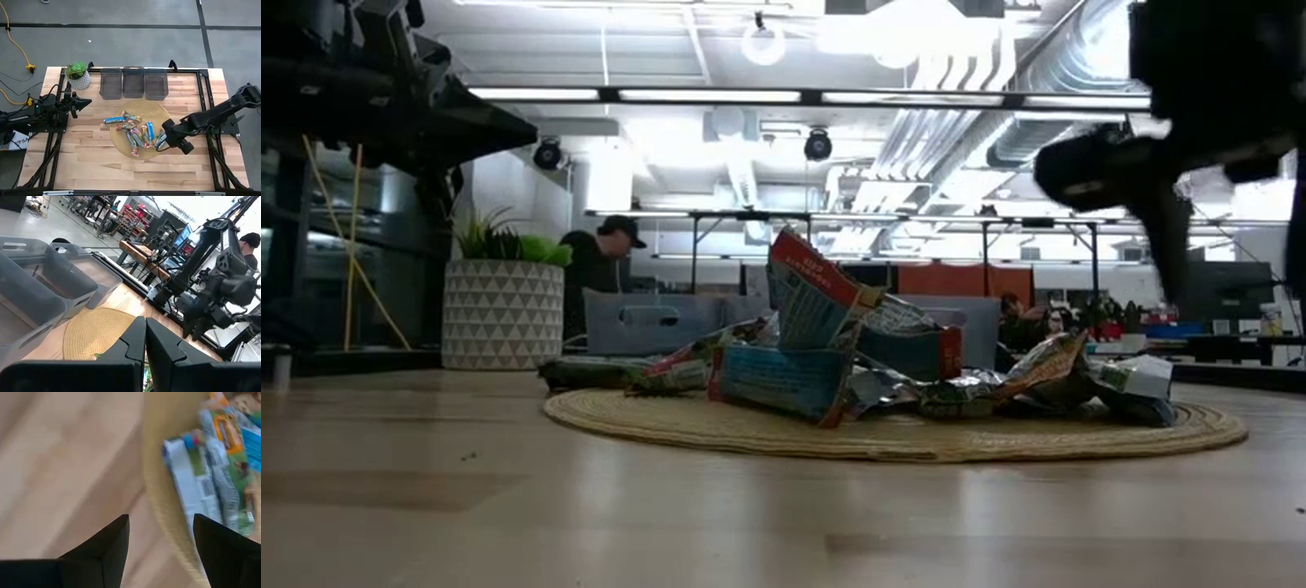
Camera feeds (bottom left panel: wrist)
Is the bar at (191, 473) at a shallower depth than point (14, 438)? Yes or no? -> yes
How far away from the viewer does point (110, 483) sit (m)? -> I'd estimate 0.160m.
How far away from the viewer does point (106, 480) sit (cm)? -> The depth is 16.0cm.
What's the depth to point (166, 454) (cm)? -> 15.2cm.
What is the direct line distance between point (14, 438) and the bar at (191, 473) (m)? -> Straight line: 0.157m.
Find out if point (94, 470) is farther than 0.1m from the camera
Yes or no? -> yes
